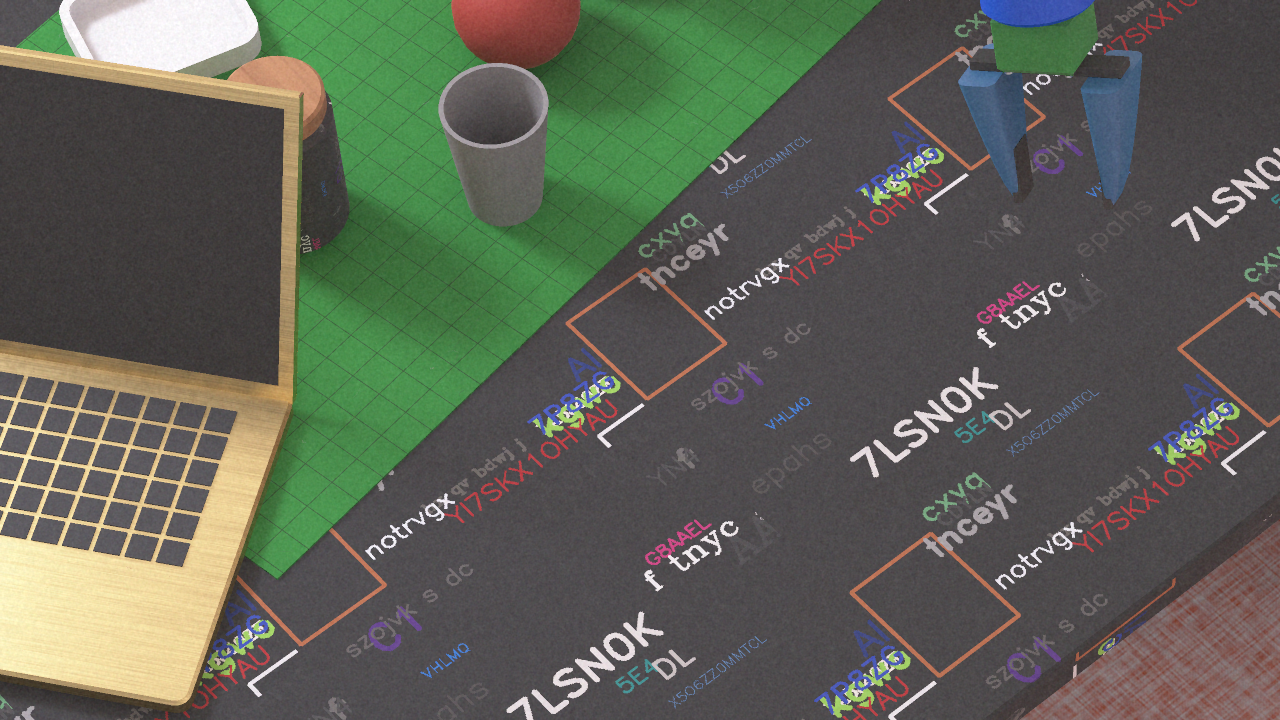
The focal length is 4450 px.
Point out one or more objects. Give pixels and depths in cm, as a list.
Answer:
- tray [163, 33]: 280.5 cm

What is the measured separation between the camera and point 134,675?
2.51 meters

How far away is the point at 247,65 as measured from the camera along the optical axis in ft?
8.65

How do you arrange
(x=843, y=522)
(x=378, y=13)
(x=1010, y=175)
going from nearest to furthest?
(x=1010, y=175) → (x=843, y=522) → (x=378, y=13)

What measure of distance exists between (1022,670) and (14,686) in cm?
57.2

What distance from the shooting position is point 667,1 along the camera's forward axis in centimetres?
280.2

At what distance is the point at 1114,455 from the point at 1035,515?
62 millimetres

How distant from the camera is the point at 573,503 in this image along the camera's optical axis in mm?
2583

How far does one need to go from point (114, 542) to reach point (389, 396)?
0.618 ft

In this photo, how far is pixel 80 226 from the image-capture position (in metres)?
2.60

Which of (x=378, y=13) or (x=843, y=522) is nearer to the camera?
(x=843, y=522)

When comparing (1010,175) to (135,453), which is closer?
(1010,175)

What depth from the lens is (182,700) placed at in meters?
2.50

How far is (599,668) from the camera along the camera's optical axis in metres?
2.52

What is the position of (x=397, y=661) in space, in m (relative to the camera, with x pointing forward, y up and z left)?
(2.526, -0.171, 0.138)

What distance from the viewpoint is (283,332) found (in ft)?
8.53

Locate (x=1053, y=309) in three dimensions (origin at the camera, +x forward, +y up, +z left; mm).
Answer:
(2646, 30, -246)

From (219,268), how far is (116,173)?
0.08 meters
